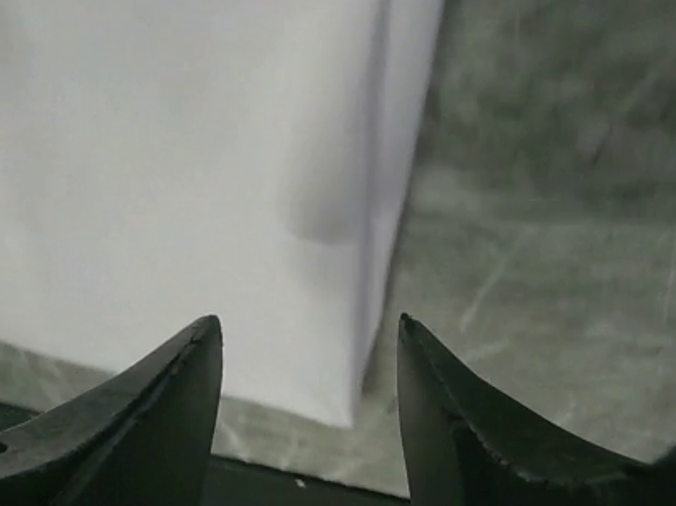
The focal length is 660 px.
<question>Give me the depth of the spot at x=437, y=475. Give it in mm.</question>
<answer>Around 90 mm.</answer>
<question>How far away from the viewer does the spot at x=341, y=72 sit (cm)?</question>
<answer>Somewhere near 15.0 cm.</answer>
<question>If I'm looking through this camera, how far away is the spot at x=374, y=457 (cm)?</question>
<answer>I'd say 27.1 cm.</answer>
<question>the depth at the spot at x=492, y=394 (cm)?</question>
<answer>The camera is 9.9 cm from the spot at x=492, y=394.</answer>
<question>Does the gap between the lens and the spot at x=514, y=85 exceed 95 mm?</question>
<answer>Yes.</answer>
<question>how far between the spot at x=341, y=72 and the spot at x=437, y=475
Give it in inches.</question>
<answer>Straight line: 3.7 in.</answer>
